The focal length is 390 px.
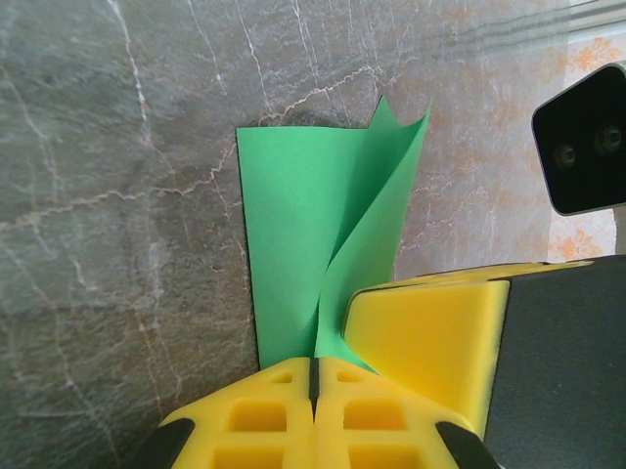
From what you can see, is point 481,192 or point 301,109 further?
point 481,192

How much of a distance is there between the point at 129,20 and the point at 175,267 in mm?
41

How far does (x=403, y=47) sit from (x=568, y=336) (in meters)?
0.104

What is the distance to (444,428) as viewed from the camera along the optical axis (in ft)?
0.198

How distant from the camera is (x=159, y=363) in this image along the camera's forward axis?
0.225ft

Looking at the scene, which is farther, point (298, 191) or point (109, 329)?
point (298, 191)

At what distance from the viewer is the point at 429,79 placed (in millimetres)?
154

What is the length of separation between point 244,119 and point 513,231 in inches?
11.82

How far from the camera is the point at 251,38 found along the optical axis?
0.079m

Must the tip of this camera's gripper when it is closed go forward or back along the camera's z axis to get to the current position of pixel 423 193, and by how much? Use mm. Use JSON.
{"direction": "forward", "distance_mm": 65}

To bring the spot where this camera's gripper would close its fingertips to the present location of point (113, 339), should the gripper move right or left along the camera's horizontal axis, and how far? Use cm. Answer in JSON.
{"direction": "left", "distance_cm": 3.3}

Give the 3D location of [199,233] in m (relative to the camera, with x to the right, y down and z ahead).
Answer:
(-0.021, 0.000, 0.073)

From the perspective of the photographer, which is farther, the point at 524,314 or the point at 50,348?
the point at 524,314

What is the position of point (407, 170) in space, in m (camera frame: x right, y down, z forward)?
(0.034, -0.022, 0.132)

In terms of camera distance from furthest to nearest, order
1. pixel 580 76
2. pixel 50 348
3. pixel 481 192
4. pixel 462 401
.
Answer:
1. pixel 580 76
2. pixel 481 192
3. pixel 462 401
4. pixel 50 348

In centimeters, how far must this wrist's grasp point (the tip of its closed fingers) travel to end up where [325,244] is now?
3.3

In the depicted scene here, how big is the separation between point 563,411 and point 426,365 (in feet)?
0.094

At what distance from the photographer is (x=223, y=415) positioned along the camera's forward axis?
0.218 feet

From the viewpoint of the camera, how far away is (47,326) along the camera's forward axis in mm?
54

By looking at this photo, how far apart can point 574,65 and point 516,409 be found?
684mm

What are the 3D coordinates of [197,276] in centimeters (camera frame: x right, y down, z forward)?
(-2.1, 0.8, 7.3)

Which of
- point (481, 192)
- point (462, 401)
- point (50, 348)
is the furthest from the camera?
point (481, 192)

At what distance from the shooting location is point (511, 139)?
0.284 meters

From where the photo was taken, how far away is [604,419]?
80 millimetres

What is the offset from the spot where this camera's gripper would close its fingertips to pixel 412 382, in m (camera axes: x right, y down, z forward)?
(0.023, -0.001, -0.005)

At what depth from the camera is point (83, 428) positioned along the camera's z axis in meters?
0.059

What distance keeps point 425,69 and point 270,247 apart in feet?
0.355
